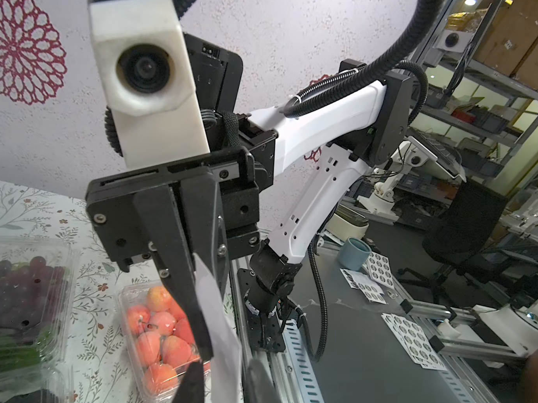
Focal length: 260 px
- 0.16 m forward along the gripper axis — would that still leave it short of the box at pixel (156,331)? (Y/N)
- Y
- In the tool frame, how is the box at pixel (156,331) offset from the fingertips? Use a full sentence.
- Measured from the fingertips in the end effector's frame, the box at pixel (156,331) lies 0.110 m left, 0.221 m down and 0.218 m forward.
